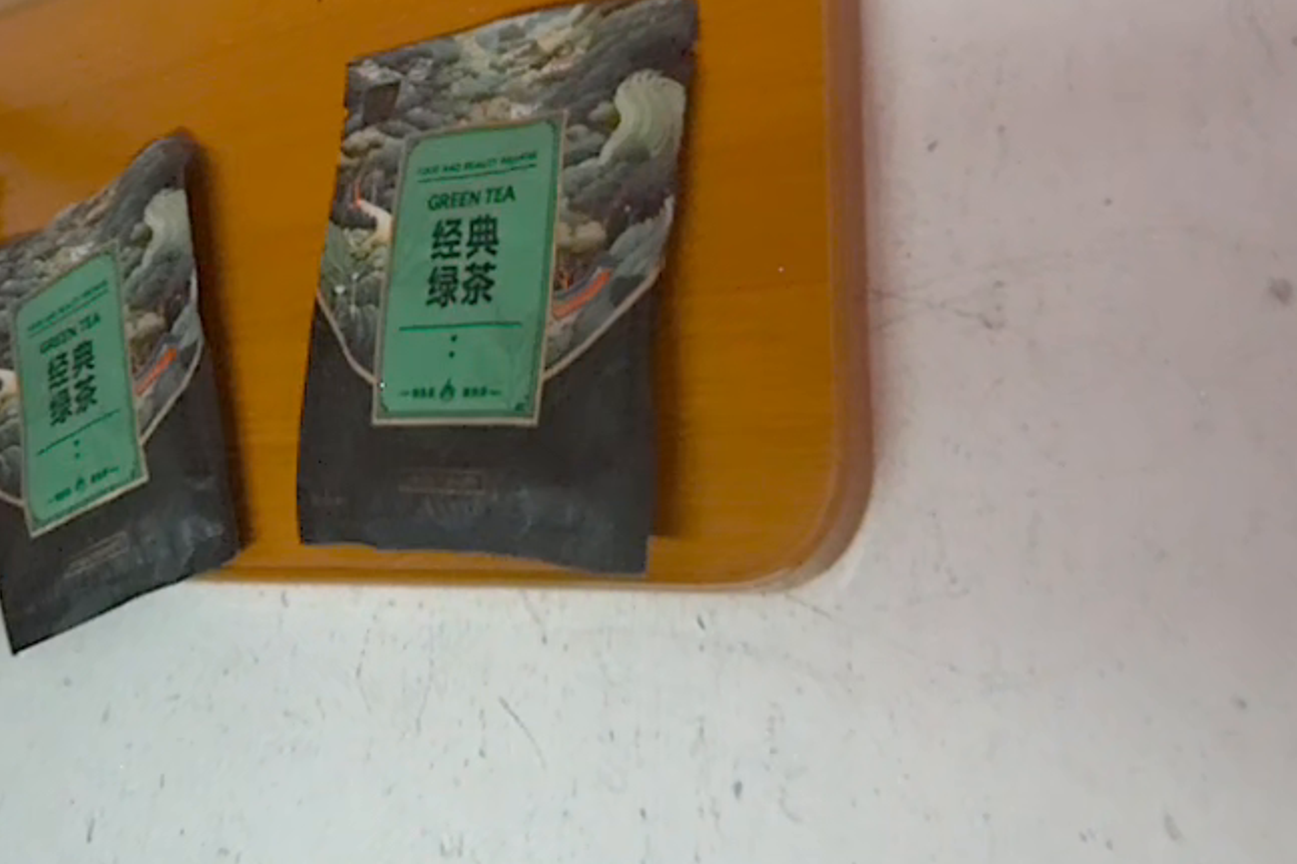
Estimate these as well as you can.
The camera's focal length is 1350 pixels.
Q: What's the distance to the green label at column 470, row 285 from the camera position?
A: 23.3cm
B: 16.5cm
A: A
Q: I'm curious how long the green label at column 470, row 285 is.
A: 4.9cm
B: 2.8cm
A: A
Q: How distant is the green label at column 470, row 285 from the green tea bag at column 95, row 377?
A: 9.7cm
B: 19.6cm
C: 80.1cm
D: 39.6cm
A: A
